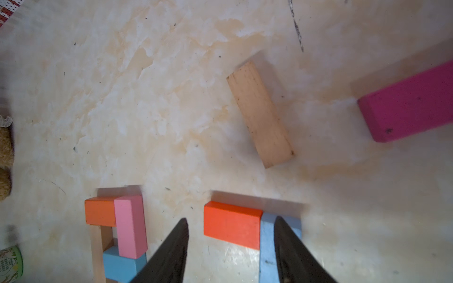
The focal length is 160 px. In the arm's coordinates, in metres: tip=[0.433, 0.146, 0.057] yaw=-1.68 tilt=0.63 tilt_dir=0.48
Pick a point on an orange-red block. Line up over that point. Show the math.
Orange-red block: pixel (233, 224)
Spot straight below the gripper: (246, 207)
Offset right in the picture: about -0.009 m
Offset up in the picture: about -0.013 m
Picture right, in the arm's axes = (cos(yaw), sin(yaw)) = (cos(-1.68), sin(-1.68)) = (-0.109, -0.994)
Picture up, in the arm's axes = (-sin(yaw), cos(yaw)) = (0.994, -0.109)
Move = offset right * picture right + offset up * picture up = -0.009 * (-0.109, -0.994) + (-0.013) * (0.994, -0.109) = (-0.012, 0.010) m
Target = tip + move = (0.433, 0.146) + (-0.012, 0.010) = (0.421, 0.156) m
Length of the move = sqrt((-0.012)^2 + 0.010^2) = 0.016 m
Lined up before the move (within 0.02 m)? 0.016 < 0.02, so yes
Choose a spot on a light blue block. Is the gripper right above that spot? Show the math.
Light blue block: pixel (266, 244)
Spot straight below the gripper: (246, 207)
Offset right in the picture: about 0.018 m
Offset up in the picture: about -0.021 m
Picture right, in the arm's axes = (cos(yaw), sin(yaw)) = (cos(-1.68), sin(-1.68)) = (-0.109, -0.994)
Picture up, in the arm's axes = (-sin(yaw), cos(yaw)) = (0.994, -0.109)
Move = offset right * picture right + offset up * picture up = 0.018 * (-0.109, -0.994) + (-0.021) * (0.994, -0.109) = (-0.023, -0.016) m
Target = tip + move = (0.433, 0.146) + (-0.023, -0.016) = (0.410, 0.130) m
Length of the move = sqrt((-0.023)^2 + (-0.016)^2) = 0.028 m
Lined up (within 0.02 m)? 0.028 >= 0.02, so no
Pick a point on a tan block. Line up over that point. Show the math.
Tan block: pixel (261, 114)
Spot straight below the gripper: (246, 207)
Offset right in the picture: about 0.016 m
Offset up in the picture: about 0.068 m
Picture right, in the arm's axes = (cos(yaw), sin(yaw)) = (cos(-1.68), sin(-1.68)) = (-0.109, -0.994)
Picture up, in the arm's axes = (-sin(yaw), cos(yaw)) = (0.994, -0.109)
Move = offset right * picture right + offset up * picture up = 0.016 * (-0.109, -0.994) + 0.068 * (0.994, -0.109) = (0.066, -0.023) m
Target = tip + move = (0.433, 0.146) + (0.066, -0.023) = (0.499, 0.123) m
Length of the move = sqrt(0.066^2 + (-0.023)^2) = 0.070 m
Lined up before the move (within 0.02 m)? 0.070 >= 0.02, so no
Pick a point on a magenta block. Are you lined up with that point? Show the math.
Magenta block: pixel (411, 103)
Spot straight below the gripper: (246, 207)
Offset right in the picture: about 0.098 m
Offset up in the picture: about 0.069 m
Picture right, in the arm's axes = (cos(yaw), sin(yaw)) = (cos(-1.68), sin(-1.68)) = (-0.109, -0.994)
Picture up, in the arm's axes = (-sin(yaw), cos(yaw)) = (0.994, -0.109)
Move = offset right * picture right + offset up * picture up = 0.098 * (-0.109, -0.994) + 0.069 * (0.994, -0.109) = (0.058, -0.105) m
Target = tip + move = (0.433, 0.146) + (0.058, -0.105) = (0.491, 0.041) m
Length of the move = sqrt(0.058^2 + (-0.105)^2) = 0.120 m
Lined up (within 0.02 m)? 0.120 >= 0.02, so no
